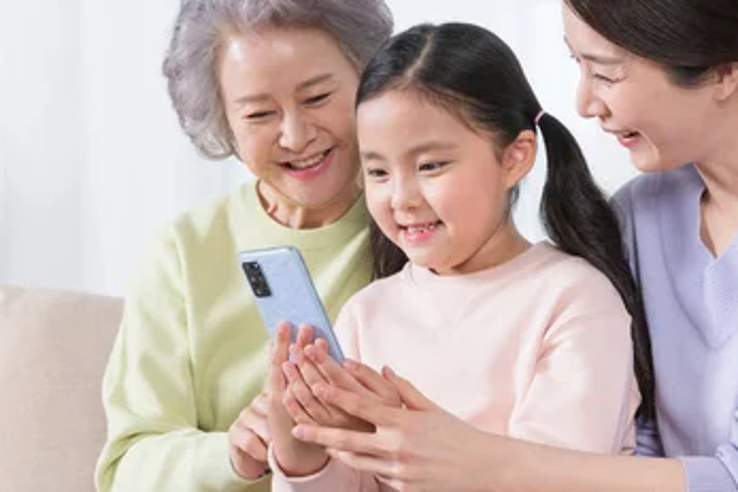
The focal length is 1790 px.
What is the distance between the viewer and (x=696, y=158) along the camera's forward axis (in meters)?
1.88

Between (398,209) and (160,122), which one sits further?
(160,122)

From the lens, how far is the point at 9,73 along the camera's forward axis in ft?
13.2

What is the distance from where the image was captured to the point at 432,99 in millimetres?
1882

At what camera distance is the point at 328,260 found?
2.16 metres

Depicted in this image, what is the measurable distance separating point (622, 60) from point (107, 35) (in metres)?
2.35

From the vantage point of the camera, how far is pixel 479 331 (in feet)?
6.18

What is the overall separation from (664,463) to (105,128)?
8.11ft

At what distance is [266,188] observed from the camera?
7.32ft

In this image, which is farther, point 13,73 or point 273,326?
point 13,73

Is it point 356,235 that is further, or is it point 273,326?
point 356,235

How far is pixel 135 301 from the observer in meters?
2.21

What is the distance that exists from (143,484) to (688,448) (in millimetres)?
624

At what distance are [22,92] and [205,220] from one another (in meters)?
1.91

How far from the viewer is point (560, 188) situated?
1985mm

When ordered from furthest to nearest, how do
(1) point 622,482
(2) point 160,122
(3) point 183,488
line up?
(2) point 160,122 > (3) point 183,488 > (1) point 622,482

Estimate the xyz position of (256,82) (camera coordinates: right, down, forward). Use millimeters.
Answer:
(-131, -190, 2083)

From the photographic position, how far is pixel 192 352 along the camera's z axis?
7.06ft

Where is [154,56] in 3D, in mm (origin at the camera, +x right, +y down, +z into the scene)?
(-472, -416, 3949)

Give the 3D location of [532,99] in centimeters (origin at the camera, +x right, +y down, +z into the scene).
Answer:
(18, -16, 197)

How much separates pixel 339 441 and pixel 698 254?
1.51 feet

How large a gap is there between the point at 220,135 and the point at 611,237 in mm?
531

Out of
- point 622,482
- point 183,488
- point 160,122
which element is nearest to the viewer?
point 622,482
